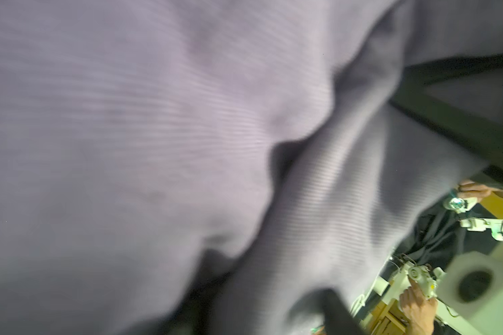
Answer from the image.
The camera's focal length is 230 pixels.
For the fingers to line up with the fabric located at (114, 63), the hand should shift 3 cm left.
